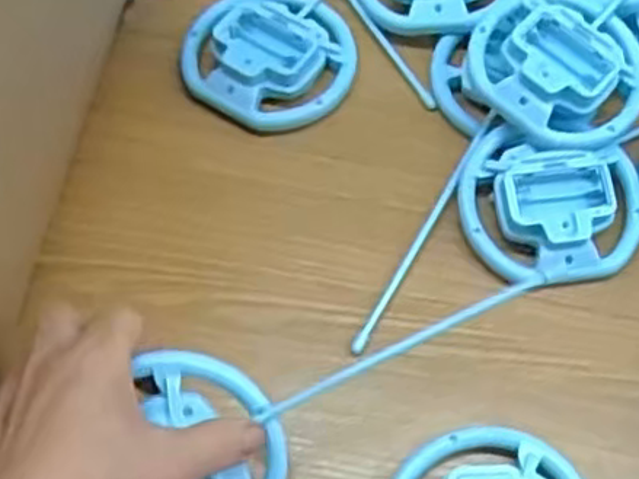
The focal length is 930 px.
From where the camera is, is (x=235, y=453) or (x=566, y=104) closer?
(x=235, y=453)

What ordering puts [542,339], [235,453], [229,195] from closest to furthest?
[235,453] → [542,339] → [229,195]

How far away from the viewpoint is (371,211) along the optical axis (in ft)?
1.804

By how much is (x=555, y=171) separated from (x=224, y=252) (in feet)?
0.633

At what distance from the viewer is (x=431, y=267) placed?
523mm

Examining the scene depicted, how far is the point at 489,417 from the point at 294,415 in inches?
3.96

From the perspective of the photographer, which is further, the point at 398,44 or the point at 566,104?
the point at 398,44

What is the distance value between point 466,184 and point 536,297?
75 millimetres

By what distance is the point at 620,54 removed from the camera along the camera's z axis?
1.716 ft

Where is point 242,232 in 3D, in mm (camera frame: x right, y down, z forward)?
(-44, -4, 547)

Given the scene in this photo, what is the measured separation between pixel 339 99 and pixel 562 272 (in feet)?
0.568

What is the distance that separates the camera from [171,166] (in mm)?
560

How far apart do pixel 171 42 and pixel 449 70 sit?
177mm

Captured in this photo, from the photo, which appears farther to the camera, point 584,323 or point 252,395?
point 584,323

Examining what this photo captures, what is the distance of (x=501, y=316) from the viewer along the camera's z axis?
50.6 cm

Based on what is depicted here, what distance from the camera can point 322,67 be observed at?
57.9 centimetres

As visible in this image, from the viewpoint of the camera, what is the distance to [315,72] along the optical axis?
1.876 feet

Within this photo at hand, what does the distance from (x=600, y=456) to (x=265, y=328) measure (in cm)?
18.8

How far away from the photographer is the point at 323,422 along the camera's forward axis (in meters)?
0.478

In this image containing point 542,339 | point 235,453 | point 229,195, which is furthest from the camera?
point 229,195

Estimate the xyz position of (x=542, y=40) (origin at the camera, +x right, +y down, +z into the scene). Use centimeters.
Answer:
(12.8, -11.5, 52.5)

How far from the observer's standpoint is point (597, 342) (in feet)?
1.655

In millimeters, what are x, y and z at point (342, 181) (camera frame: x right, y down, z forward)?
(14, -35, 562)
